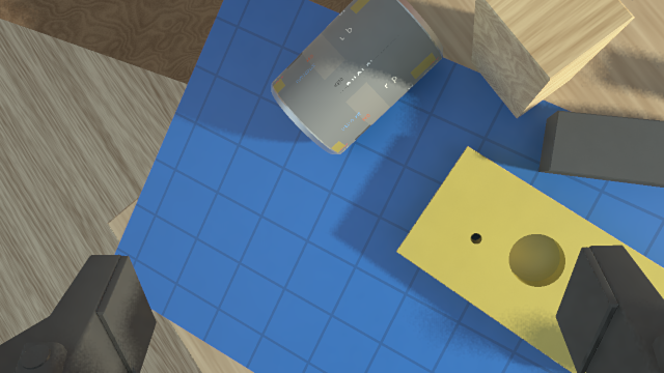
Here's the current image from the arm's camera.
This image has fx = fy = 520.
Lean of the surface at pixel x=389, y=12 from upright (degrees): 88
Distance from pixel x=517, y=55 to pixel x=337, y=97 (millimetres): 127
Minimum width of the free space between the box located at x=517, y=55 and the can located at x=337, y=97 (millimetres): 20
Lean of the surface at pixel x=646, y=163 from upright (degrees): 90
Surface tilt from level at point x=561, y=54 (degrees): 0
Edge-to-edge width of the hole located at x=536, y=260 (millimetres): 37
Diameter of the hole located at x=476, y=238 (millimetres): 8
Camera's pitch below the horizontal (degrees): 76
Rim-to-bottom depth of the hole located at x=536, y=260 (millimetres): 21
